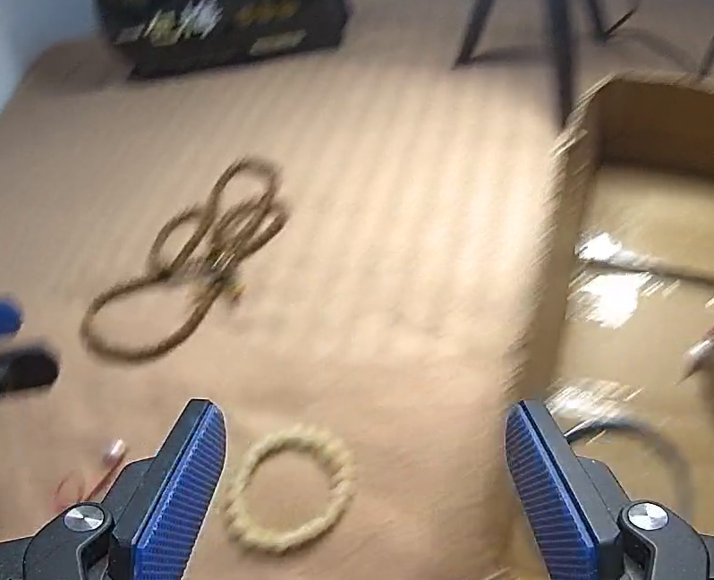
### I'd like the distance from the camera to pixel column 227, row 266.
approximately 33.1 centimeters

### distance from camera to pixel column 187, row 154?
approximately 41.5 centimeters

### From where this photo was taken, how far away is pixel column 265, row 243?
approximately 33.7 centimeters

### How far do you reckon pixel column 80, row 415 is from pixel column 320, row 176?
approximately 21.8 centimeters

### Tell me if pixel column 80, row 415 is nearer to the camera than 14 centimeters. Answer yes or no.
no

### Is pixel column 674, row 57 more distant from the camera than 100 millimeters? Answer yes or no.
yes

